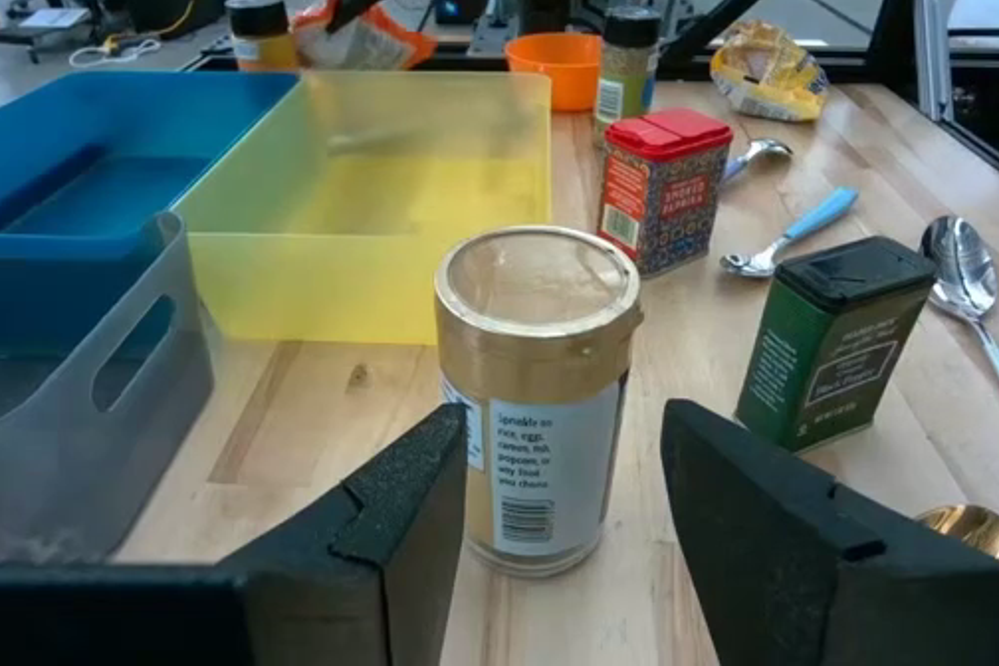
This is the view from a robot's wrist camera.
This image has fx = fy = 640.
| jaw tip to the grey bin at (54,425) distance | 6.8 in |
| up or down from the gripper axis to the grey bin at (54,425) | down |
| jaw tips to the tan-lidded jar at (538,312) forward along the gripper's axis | 2.6 in |
